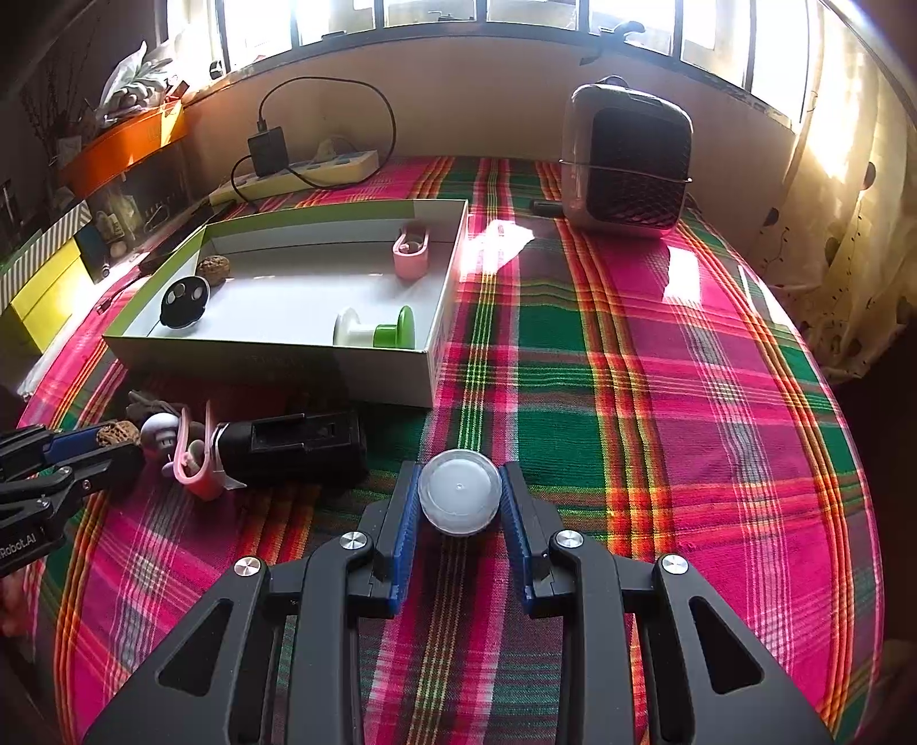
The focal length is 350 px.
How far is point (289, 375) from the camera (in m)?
0.15
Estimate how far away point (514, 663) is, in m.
0.09
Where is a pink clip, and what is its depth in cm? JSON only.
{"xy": [412, 257], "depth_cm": 20.2}
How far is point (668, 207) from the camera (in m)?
0.23
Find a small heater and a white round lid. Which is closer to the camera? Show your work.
Small heater: pixel (625, 164), depth ≈ 20.8 cm
White round lid: pixel (459, 485), depth ≈ 11.1 cm
Compare the depths: 11.1 < 20.8
Closer to the camera: white round lid
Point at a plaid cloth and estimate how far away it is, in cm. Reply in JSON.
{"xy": [657, 399], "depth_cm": 15.4}
